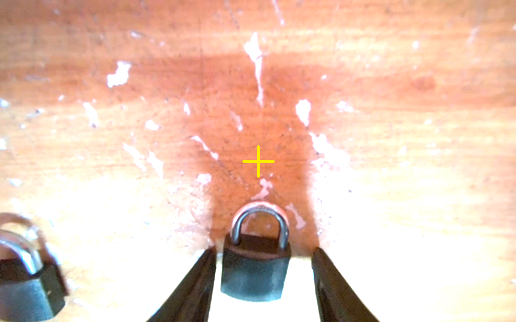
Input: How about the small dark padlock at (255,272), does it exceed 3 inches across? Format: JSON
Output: {"result": false}
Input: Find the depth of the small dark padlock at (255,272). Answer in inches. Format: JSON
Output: {"result_in": 3.1}
